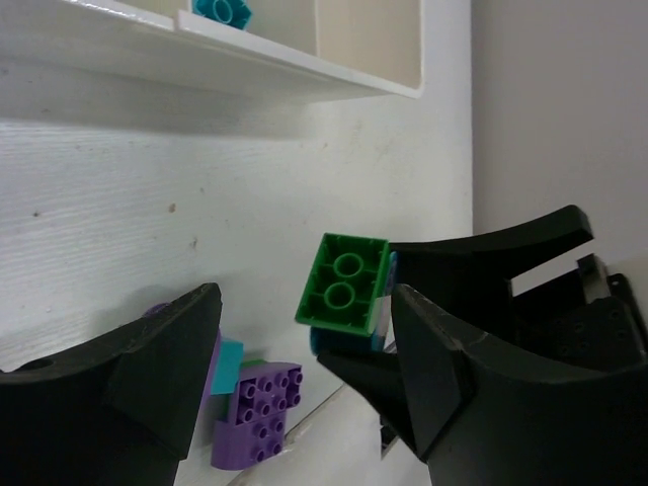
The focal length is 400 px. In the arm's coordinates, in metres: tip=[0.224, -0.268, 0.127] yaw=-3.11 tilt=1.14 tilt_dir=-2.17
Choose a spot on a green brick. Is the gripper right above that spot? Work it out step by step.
Green brick: at (345, 284)
Where the gripper would land: (145, 269)
Offset right in the image ~ 0.028 m
Offset up in the image ~ -0.001 m
Image right, in the arm's axes = (cos(yaw), sin(yaw)) = (cos(-3.11), sin(-3.11)) = (-1.000, -0.032)
Image up, in the arm's axes = (-sin(yaw), cos(yaw)) = (0.032, -1.000)
Move = offset right * image right + offset up * image up = 0.028 * (-1.000, -0.032) + (-0.001) * (0.032, -1.000) = (-0.028, 0.000) m
Goal = tip + move = (0.224, -0.268) + (-0.028, 0.000) = (0.196, -0.268) m
Distance to move = sqrt((-0.028)**2 + 0.000**2) = 0.028 m
Lined up (within 0.02 m)? 0.028 >= 0.02, so no
